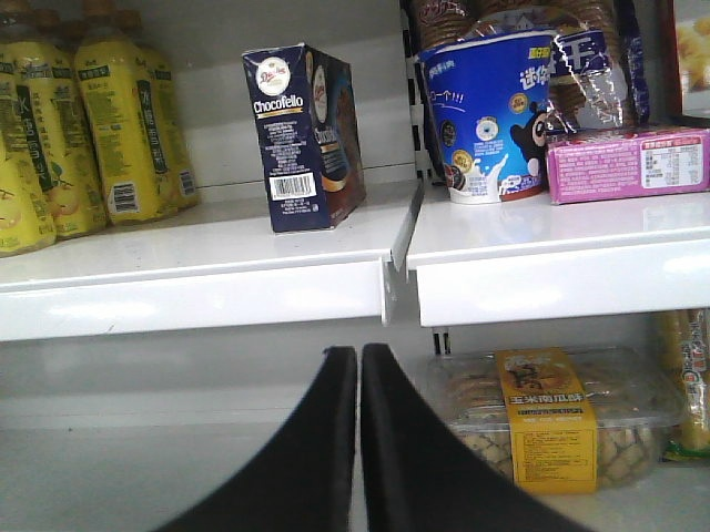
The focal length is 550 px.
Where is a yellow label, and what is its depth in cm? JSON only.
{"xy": [545, 427], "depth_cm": 48.4}
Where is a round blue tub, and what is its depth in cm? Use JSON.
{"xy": [488, 118], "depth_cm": 36.2}
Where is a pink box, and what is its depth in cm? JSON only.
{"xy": [627, 164], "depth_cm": 32.2}
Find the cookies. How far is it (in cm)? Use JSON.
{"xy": [298, 139], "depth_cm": 35.1}
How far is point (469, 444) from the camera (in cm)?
52.5
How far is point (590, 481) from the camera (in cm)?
50.7
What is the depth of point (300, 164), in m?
0.356
